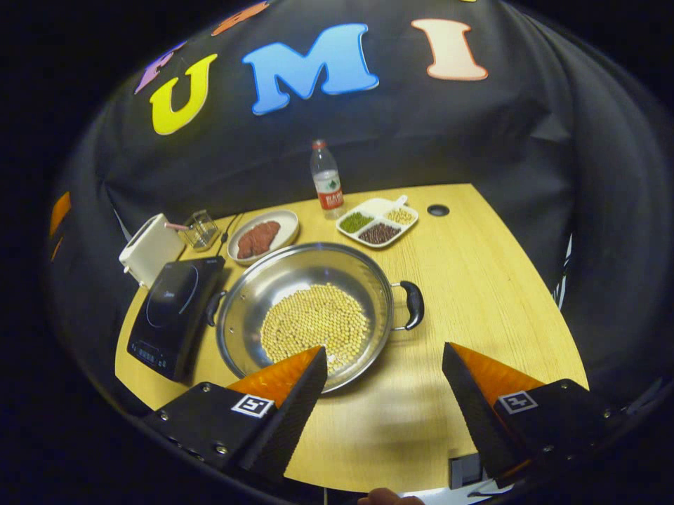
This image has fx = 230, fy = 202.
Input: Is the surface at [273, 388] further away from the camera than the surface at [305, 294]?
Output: no
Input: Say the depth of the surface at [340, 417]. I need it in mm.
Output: Depth: 212 mm.
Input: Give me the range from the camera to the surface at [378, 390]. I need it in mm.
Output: The depth is 231 mm.
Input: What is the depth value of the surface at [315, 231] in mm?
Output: Depth: 561 mm.
